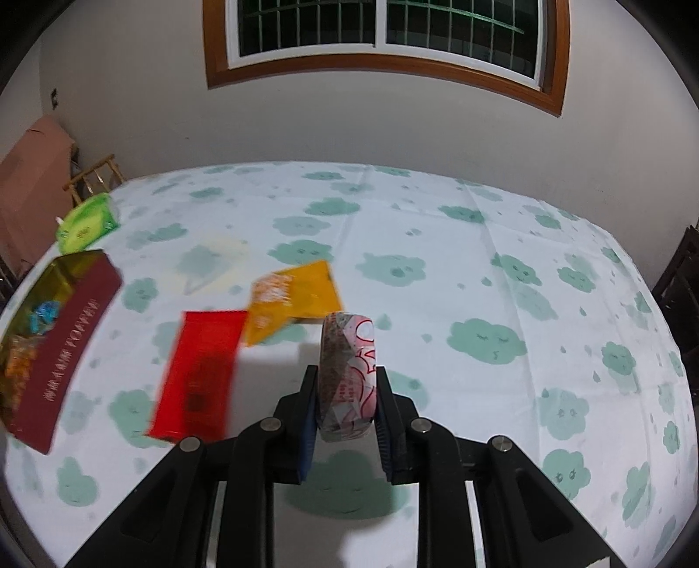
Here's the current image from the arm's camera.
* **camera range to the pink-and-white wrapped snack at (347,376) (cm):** 9.8
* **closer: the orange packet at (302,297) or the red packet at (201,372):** red packet
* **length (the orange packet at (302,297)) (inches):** 2.9
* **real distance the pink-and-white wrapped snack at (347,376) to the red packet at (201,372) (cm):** 11.9
